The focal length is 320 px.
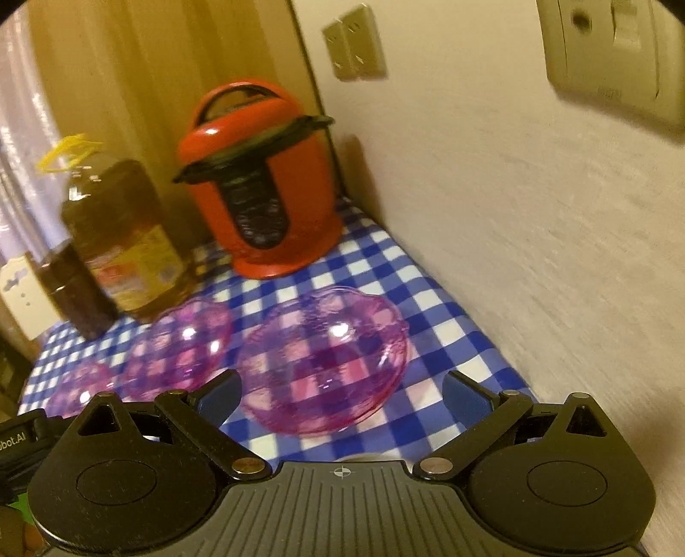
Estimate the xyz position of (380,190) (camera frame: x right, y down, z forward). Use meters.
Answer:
(0.059, -0.162, 0.471)

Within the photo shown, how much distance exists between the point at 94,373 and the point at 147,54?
1.926ft

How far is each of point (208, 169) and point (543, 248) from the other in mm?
386

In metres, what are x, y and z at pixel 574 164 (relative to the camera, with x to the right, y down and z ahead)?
(0.130, -0.074, 0.133)

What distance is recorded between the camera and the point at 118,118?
41.9cm

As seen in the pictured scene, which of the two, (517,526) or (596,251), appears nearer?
(517,526)

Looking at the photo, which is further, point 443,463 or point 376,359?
point 376,359

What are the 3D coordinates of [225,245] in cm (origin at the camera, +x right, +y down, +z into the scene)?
(-18.2, -8.0, 47.2)

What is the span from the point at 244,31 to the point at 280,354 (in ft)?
1.850

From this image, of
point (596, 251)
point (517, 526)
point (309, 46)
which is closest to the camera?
point (517, 526)

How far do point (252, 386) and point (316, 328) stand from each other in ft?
0.342

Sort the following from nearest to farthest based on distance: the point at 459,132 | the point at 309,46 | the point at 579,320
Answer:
the point at 579,320 < the point at 459,132 < the point at 309,46

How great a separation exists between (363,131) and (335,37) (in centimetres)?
15.1

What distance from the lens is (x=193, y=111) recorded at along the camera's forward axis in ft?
1.553

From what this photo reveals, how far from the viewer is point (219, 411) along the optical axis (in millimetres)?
105

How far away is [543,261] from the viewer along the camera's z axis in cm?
19.5

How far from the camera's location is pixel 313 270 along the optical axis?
1.567 ft

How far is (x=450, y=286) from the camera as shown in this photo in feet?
1.225

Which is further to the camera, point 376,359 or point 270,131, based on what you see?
point 270,131

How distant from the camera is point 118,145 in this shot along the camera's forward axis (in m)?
0.448

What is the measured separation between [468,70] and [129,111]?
57.5 cm

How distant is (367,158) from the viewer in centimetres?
45.8

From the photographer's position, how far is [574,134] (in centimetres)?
12.2
